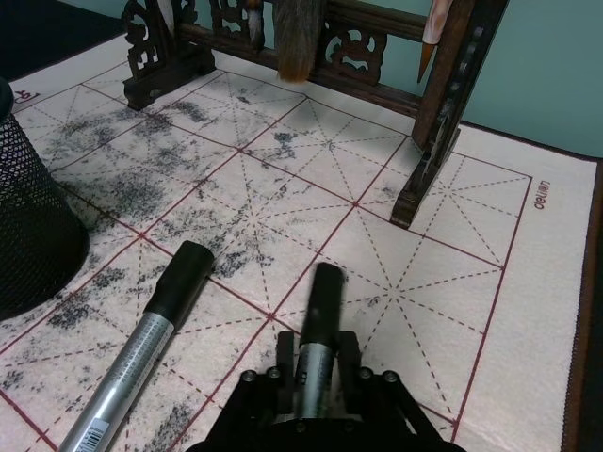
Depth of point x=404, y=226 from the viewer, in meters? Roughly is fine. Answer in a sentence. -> Point x=404, y=226 lies at roughly 0.24 m from the camera.
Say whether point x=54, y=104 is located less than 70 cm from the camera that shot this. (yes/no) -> Yes
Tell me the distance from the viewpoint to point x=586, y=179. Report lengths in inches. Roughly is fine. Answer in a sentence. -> Along the camera's viewing axis, point x=586, y=179 is 11 in out.
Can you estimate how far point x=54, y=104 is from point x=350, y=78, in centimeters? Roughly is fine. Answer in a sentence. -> The distance separating point x=350, y=78 and point x=54, y=104 is roughly 27 cm.
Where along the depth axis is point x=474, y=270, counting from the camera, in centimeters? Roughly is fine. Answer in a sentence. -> The camera sees point x=474, y=270 at a depth of 22 cm.
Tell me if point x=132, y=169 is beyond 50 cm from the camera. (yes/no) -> No
